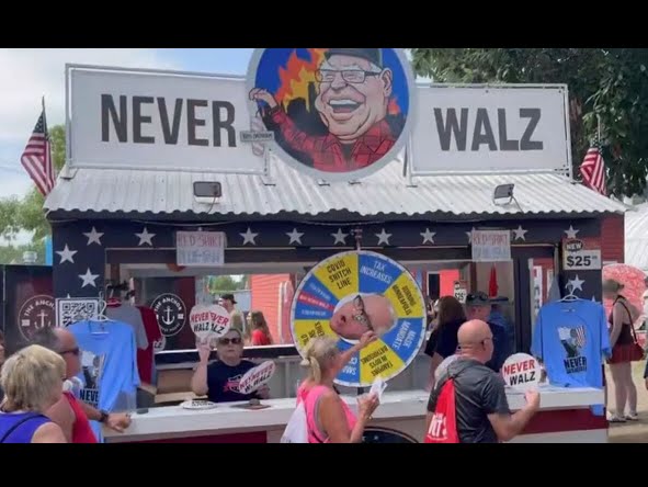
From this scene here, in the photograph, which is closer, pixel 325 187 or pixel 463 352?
pixel 463 352

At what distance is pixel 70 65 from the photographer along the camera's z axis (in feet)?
21.9

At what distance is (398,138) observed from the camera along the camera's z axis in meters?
6.98

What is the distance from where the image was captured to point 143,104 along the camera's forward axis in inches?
272

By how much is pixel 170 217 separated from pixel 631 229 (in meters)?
23.5

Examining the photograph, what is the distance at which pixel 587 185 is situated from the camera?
857cm

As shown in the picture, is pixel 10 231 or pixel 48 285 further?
pixel 10 231

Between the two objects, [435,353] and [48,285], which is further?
[48,285]

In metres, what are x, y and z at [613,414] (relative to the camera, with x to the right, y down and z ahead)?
(3.76, 2.21, 10.39)

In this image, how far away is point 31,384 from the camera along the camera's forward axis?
3163 mm

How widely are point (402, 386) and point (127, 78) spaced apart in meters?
4.62

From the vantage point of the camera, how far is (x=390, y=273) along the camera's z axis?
6.77 meters

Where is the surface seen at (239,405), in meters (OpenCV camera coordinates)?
(-0.64, 1.22, 6.09)

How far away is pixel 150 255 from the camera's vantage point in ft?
22.8

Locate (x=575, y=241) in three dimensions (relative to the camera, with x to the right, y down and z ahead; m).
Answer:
(2.32, -0.02, 7.43)

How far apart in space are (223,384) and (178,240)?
1233 millimetres

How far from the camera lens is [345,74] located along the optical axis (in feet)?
22.7

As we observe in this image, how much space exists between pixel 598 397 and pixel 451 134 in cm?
273

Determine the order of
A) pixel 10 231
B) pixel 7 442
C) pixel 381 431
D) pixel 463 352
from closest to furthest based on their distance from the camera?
1. pixel 7 442
2. pixel 463 352
3. pixel 381 431
4. pixel 10 231

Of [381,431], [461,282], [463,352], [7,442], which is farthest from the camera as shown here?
[461,282]

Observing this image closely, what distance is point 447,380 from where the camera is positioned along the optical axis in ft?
12.9

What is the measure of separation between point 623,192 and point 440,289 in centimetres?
296

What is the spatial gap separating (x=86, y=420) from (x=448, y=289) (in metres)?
8.42
